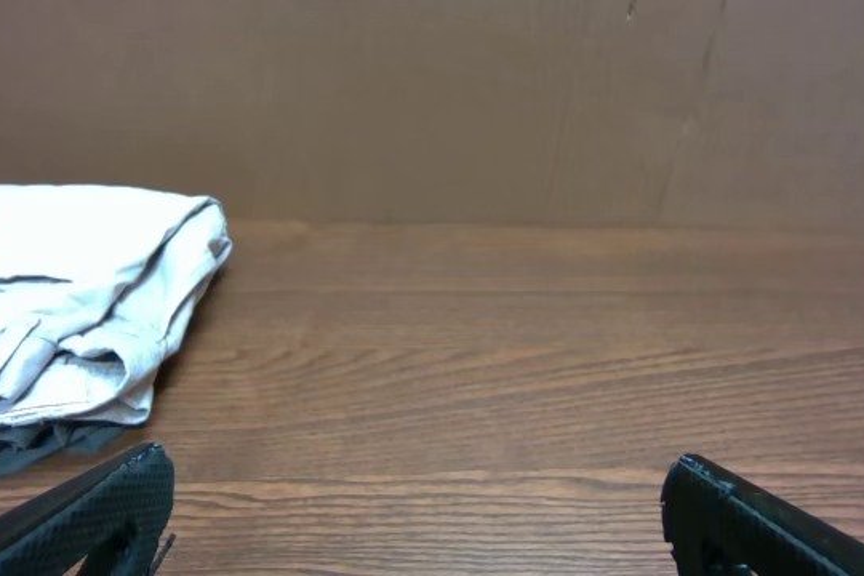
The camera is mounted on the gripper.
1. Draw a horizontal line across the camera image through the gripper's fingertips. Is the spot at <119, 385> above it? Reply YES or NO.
YES
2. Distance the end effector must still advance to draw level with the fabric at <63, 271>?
251 mm
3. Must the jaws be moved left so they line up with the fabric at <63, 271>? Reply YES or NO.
YES
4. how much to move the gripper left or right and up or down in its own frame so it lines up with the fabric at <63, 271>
left by 245 mm / down by 72 mm
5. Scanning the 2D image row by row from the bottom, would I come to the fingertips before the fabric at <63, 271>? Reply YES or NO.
YES
